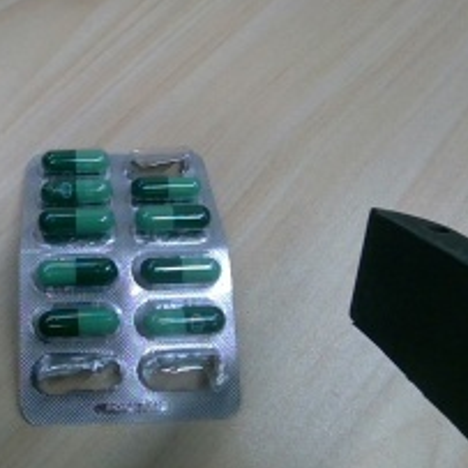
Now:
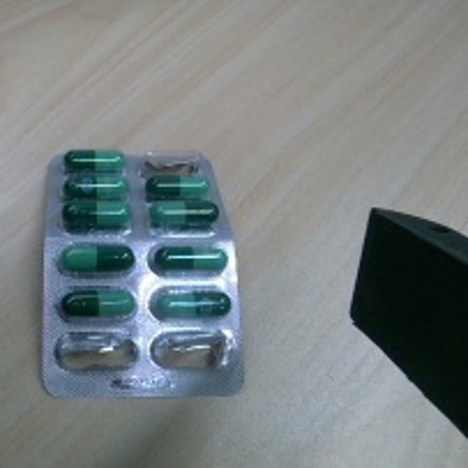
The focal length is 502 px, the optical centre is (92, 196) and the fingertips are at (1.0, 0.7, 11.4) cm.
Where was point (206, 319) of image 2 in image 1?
[197, 336]
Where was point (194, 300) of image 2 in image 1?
[184, 317]
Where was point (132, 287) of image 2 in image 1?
[116, 301]
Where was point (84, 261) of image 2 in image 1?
[62, 276]
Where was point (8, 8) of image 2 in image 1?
out of view
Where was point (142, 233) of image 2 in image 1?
[127, 241]
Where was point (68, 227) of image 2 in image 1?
[45, 237]
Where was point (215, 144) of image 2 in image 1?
[208, 137]
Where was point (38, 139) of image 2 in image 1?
[15, 139]
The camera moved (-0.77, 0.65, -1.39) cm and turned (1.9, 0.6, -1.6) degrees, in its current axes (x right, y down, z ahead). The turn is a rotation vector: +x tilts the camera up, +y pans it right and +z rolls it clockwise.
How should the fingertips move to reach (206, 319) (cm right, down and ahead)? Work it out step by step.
Same point in image 1: (197, 336)
Lens distortion: small
With the camera's turn undone = (197, 336) rotated by (-1.9, -0.6, 1.6) degrees = (188, 357)
Disparity in y = 357 - 319 = 38 px
Pixels from centre = 357 - 196 = 161 px
Depth = (focal length · move down - pixels from centre · move ahead) / disparity = (502 · 0.65 - 161 · (-1.39)) / 38 = (326.3 - (-223.79)) / 38 = 550.09 / 38 = 14.5 cm
Right of the camera = (x - centre x) · depth / focal length = (206 - 92) · 14.5 / 502 = 3.3 cm
Down from the camera = (y - centre y) · depth / focal length = (319 - 196) · 14.5 / 502 = 3.6 cm
Offset = (right, down, depth) - fingertips = (3.3, 3.6, 14.5) - (1.0, 0.7, 11.4) = (2.3, 2.9, 3.1) cm
Is that point where the fingertips would close? no
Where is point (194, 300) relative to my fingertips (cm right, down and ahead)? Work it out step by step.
Same point in image 1: (184, 317)
Lens distortion: small
With the camera's turn undone = (184, 317) rotated by (-1.9, -0.6, 1.6) degrees = (176, 337)
Disparity in y = 337 - 300 = 37 px
Pixels from centre = 337 - 196 = 141 px
Depth = (focal length · move down - pixels from centre · move ahead) / disparity = (502 · 0.65 - 141 · (-1.39)) / 37 = (326.3 - (-195.99)) / 37 = 522.29 / 37 = 14.1 cm
Right of the camera = (x - centre x) · depth / focal length = (194 - 92) · 14.1 / 502 = 2.9 cm
Down from the camera = (y - centre y) · depth / focal length = (300 - 196) · 14.1 / 502 = 2.9 cm
Offset = (right, down, depth) - fingertips = (2.9, 2.9, 14.1) - (1.0, 0.7, 11.4) = (1.9, 2.2, 2.7) cm
Is that point where the fingertips would close? no
